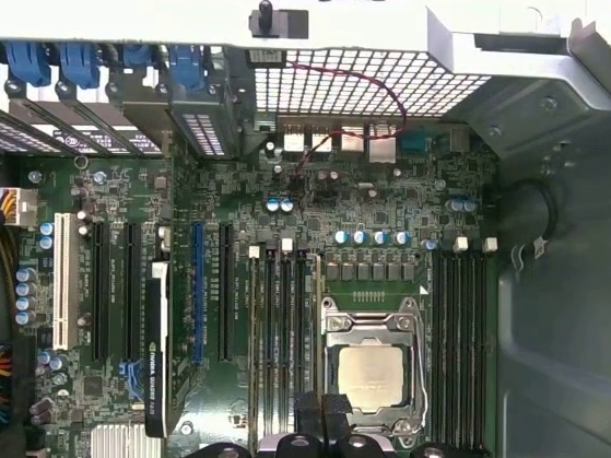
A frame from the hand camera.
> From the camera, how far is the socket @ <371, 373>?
~28.4 centimetres
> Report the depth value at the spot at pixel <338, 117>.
~26.3 centimetres
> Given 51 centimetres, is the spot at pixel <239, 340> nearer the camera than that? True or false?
true
